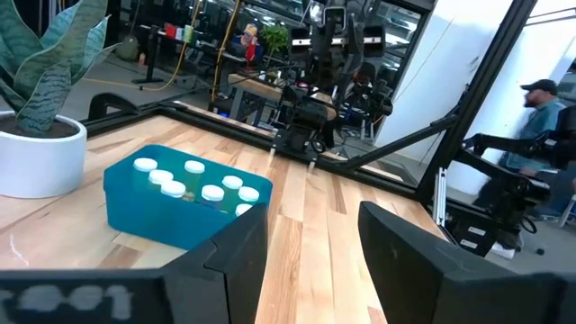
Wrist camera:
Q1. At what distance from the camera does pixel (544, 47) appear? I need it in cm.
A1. 355.0 centimeters

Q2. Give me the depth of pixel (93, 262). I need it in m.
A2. 0.286 meters

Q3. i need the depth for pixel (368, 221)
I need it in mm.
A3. 95 millimeters

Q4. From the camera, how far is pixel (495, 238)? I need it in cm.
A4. 79.7 centimeters

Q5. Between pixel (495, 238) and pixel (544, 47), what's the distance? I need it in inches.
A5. 161.9 inches

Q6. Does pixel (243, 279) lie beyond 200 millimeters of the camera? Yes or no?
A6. no

